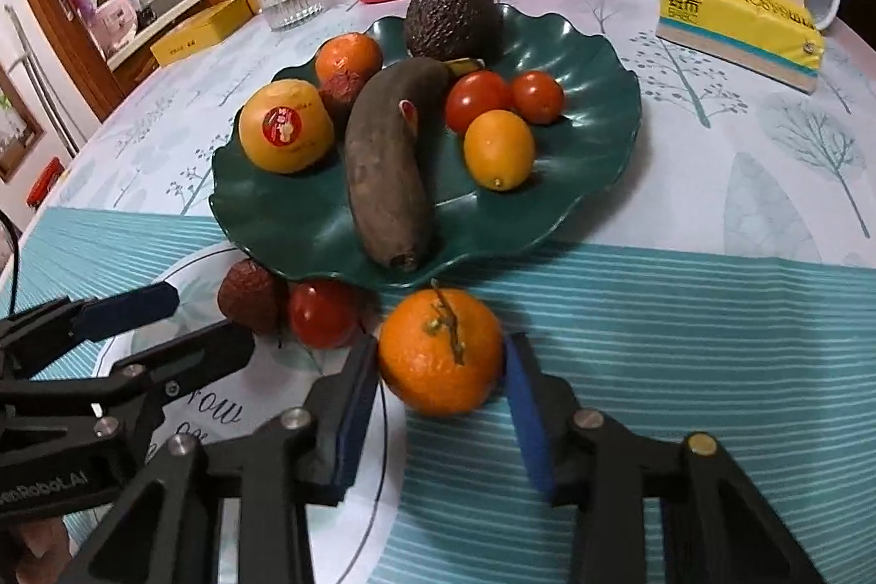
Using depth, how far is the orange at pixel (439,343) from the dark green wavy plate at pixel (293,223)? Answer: Straight line: 10.7 cm.
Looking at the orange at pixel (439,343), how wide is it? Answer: Maybe 3.7 cm.
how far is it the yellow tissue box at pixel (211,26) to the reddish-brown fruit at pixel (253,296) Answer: Straight line: 55.5 cm.
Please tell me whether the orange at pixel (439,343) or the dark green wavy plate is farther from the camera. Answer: It would be the dark green wavy plate.
